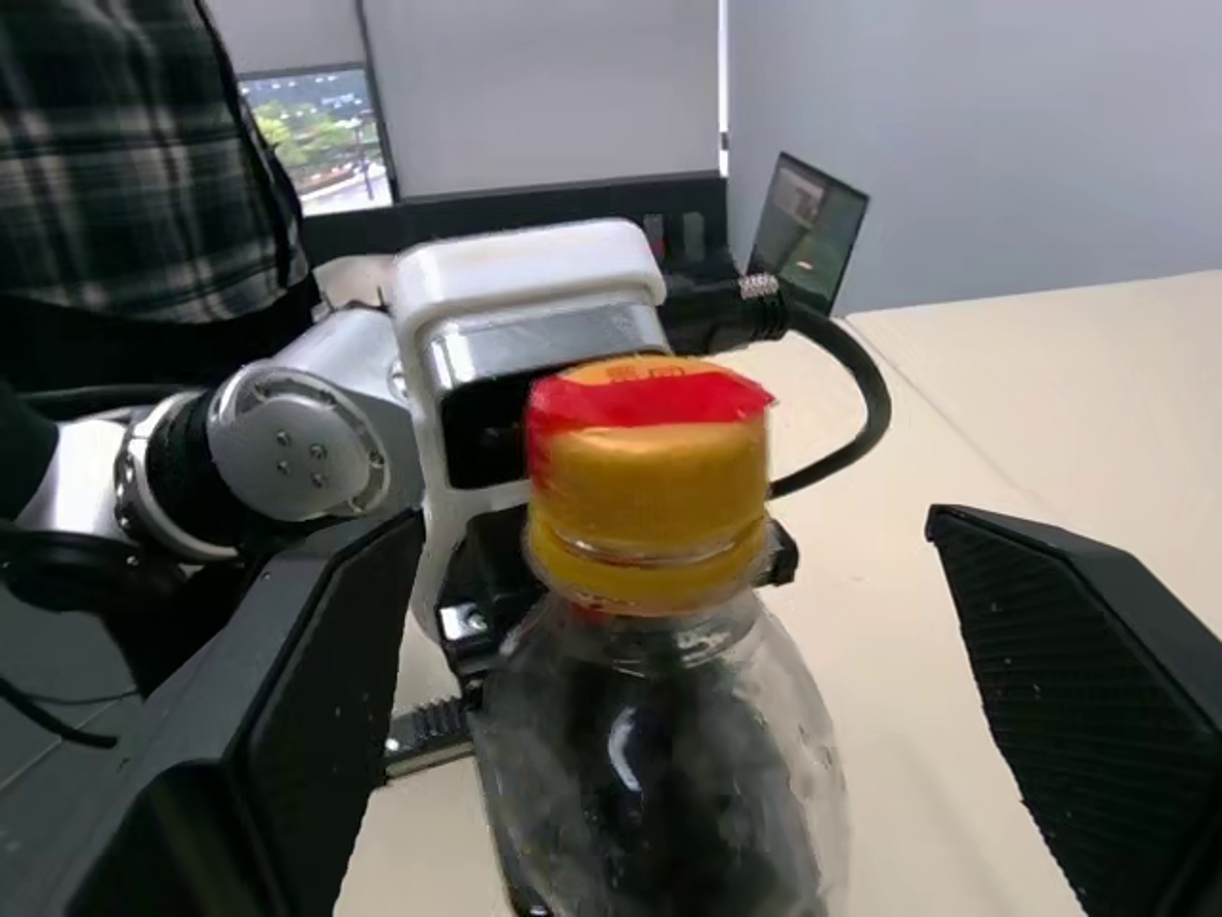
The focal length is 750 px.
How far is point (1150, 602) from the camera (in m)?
0.069
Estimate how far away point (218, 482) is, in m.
0.244
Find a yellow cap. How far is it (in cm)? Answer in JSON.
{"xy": [650, 469], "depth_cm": 7.1}
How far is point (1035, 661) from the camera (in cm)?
7.8
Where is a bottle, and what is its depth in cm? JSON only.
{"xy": [659, 767], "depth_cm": 9.1}
